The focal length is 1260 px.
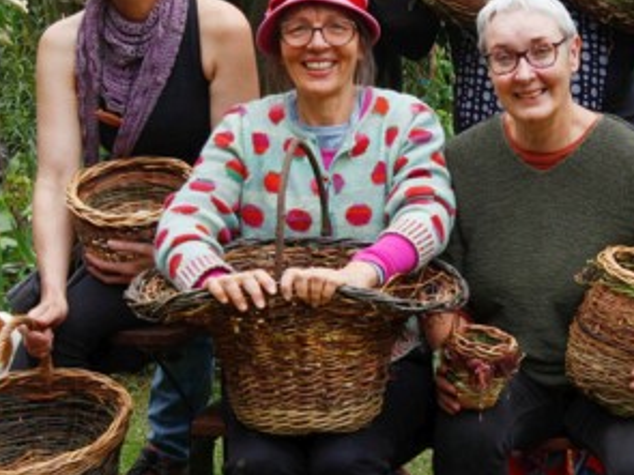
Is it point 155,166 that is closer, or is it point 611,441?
point 611,441

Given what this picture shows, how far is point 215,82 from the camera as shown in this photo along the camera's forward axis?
11.6 ft

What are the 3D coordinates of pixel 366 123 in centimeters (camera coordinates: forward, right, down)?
(313, 12, -28)

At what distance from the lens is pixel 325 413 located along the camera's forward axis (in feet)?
9.36

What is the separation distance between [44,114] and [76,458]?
3.75 feet

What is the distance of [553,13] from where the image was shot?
2.91m

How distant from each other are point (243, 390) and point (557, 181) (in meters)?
0.91

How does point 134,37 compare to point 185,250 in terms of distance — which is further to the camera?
point 134,37

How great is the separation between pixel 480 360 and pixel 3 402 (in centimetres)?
122

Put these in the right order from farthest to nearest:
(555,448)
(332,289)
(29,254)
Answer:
(29,254), (555,448), (332,289)

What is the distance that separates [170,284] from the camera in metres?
3.00

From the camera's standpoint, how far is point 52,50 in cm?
360

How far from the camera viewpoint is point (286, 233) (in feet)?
10.2

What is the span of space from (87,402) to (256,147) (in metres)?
0.77

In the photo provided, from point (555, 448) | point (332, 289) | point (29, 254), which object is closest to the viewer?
point (332, 289)

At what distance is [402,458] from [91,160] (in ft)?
4.06

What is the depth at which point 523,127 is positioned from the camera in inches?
120

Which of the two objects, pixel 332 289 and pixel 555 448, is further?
pixel 555 448

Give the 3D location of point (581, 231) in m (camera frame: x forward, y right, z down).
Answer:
(3.05, 0.64, -0.02)

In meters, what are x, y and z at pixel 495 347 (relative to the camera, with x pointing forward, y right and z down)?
(2.86, 0.40, 0.25)

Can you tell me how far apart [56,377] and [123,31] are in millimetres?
942

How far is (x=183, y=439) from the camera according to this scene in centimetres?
424

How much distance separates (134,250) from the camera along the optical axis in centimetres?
328
